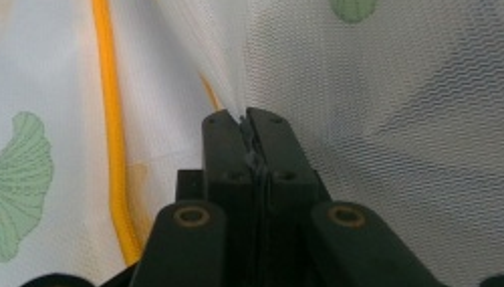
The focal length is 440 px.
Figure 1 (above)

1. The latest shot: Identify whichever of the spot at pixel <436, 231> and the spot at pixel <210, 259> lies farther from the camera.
the spot at pixel <436, 231>
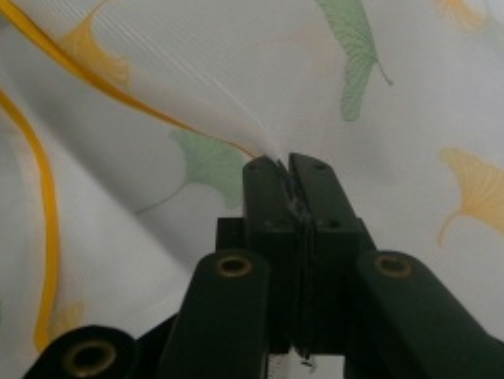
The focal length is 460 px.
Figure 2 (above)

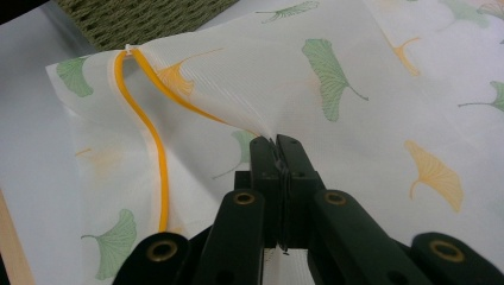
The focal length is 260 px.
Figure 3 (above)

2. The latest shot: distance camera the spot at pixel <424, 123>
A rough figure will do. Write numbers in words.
twenty-three centimetres
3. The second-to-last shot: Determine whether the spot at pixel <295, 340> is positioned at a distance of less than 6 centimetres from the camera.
no
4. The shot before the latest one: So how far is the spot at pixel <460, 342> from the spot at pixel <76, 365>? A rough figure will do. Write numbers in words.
five centimetres
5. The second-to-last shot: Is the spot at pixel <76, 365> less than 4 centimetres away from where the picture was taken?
no
